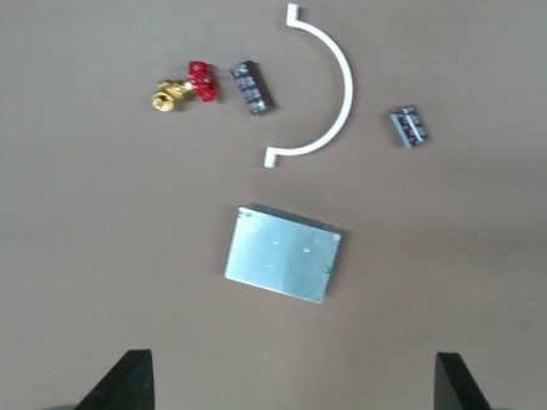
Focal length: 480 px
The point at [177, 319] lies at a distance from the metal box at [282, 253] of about 19.9 cm.
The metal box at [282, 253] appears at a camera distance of 61.5 cm.
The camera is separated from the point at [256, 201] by 64.4 cm.
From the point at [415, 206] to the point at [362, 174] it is 8.2 cm.
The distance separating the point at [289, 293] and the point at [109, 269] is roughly 26.3 cm.
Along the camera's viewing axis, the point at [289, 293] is 62.6 cm out.
